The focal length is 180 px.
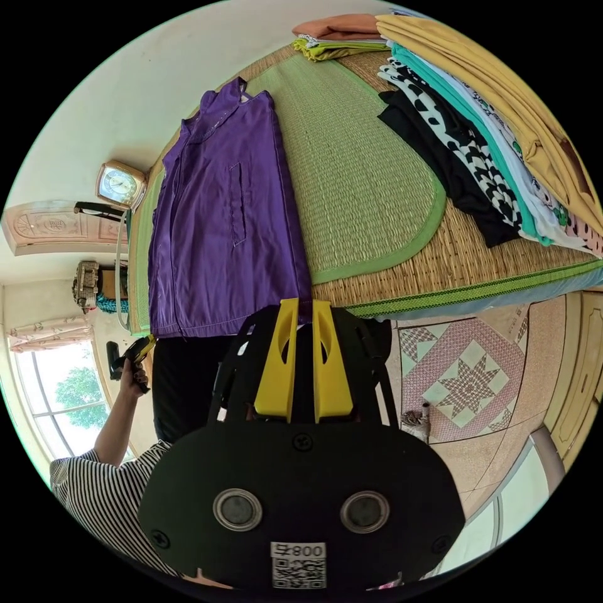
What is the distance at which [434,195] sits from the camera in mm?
140

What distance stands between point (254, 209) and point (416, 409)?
3.376 ft

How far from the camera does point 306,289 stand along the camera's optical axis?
0.211m

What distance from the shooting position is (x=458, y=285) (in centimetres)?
13.9

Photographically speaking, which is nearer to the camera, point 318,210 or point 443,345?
point 318,210

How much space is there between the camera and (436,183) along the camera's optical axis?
0.136 meters

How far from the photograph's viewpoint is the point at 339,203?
191mm

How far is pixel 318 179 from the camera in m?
0.201

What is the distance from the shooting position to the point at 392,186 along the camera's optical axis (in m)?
0.160

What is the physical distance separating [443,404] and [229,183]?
114.0 cm

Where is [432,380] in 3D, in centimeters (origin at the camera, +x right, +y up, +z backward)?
(59.4, -34.9, -64.4)

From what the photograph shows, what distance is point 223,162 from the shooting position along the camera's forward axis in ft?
0.899

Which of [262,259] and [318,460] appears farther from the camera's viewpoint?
[262,259]

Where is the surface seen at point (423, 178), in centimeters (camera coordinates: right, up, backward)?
(13.7, 14.6, -14.3)

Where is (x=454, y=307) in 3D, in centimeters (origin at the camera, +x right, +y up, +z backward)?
(16.0, -0.2, -14.7)

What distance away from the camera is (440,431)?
62.0 centimetres

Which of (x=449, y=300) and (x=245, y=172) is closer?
(x=449, y=300)

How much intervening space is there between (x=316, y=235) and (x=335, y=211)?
3.8 cm

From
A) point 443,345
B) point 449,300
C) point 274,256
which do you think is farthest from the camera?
point 443,345

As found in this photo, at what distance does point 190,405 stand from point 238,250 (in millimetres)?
467

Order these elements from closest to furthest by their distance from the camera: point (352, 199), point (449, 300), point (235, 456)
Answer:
point (235, 456) < point (449, 300) < point (352, 199)

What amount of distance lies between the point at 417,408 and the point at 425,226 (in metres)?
0.912

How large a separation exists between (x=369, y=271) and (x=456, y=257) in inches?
3.89
